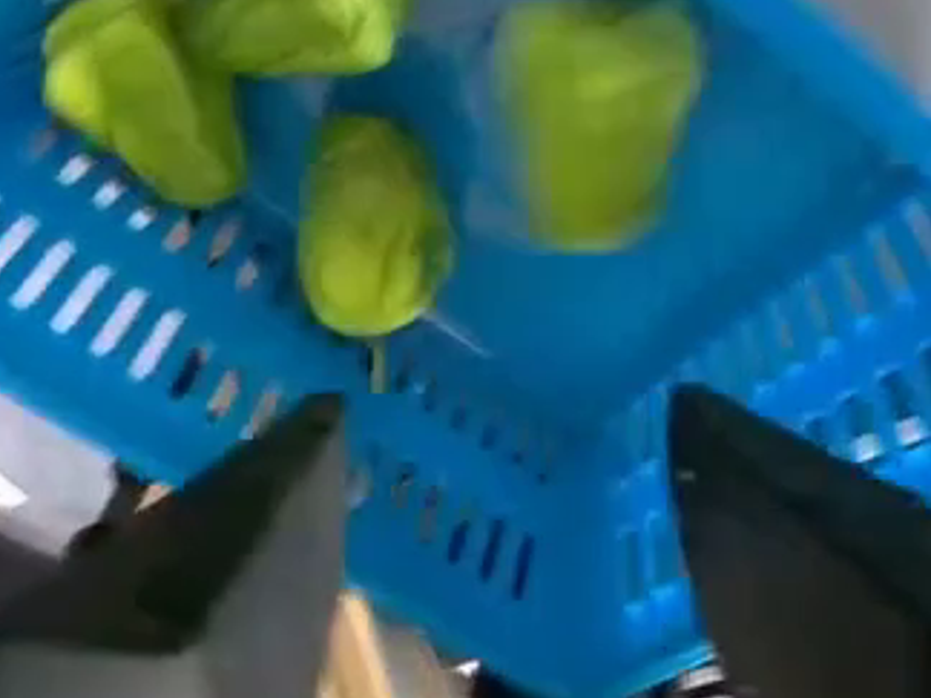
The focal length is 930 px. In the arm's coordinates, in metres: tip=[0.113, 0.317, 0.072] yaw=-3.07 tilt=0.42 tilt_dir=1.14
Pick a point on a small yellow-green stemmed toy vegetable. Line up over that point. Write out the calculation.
Small yellow-green stemmed toy vegetable: pixel (599, 61)
Spot straight below the gripper: (574, 174)
Error right in the picture ≈ 0.001 m
Error up in the picture ≈ 0.019 m
Picture right, in the arm's axes = (cos(yaw), sin(yaw)) = (cos(-3.07), sin(-3.07)) = (-0.997, -0.072)
Picture up, in the arm's axes = (-sin(yaw), cos(yaw)) = (0.072, -0.997)
Move = error right · picture right + error up · picture up = 0.001 · (-0.997, -0.072) + 0.019 · (0.072, -0.997) = (0.000, -0.019) m
Goal = tip + move = (0.113, 0.317) + (0.000, -0.019) = (0.113, 0.298) m
Length of the move = √(0.000² + (-0.019)²) = 0.019 m
Lined up before moving (within 0.02 m)? 0.019 < 0.02, so yes
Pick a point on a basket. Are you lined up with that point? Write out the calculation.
Basket: pixel (854, 285)
Spot straight below the gripper: (574, 174)
Error right in the picture ≈ 0.050 m
Error up in the picture ≈ -0.022 m
Picture right, in the arm's axes = (cos(yaw), sin(yaw)) = (cos(-3.07), sin(-3.07)) = (-0.997, -0.072)
Picture up, in the arm's axes = (-sin(yaw), cos(yaw)) = (0.072, -0.997)
Move = error right · picture right + error up · picture up = 0.050 · (-0.997, -0.072) + (-0.022) · (0.072, -0.997) = (-0.051, 0.018) m
Goal = tip + move = (0.113, 0.317) + (-0.051, 0.018) = (0.062, 0.335) m
Length of the move = √((-0.051)² + 0.018²) = 0.054 m
Lined up (within 0.02 m)? 0.054 ≥ 0.02, so no
